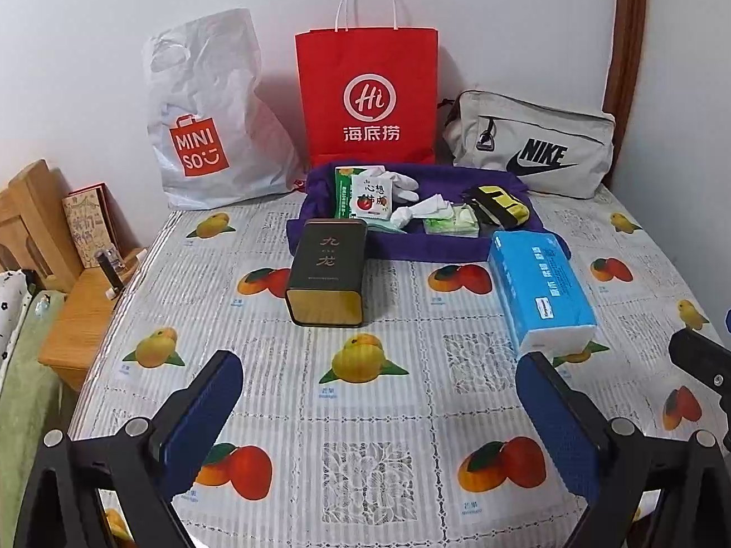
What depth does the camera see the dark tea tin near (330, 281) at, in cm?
Looks like 34.0 centimetres.

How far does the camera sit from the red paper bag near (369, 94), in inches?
That's 20.2 inches.

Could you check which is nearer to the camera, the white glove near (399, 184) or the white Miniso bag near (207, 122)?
I'd say the white Miniso bag.

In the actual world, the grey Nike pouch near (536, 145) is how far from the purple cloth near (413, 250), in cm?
That's roughly 32.4 centimetres.

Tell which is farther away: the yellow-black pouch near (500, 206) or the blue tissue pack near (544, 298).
It would be the yellow-black pouch.

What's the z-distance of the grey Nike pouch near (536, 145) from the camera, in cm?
The grey Nike pouch near (536, 145) sits about 54.7 centimetres away.

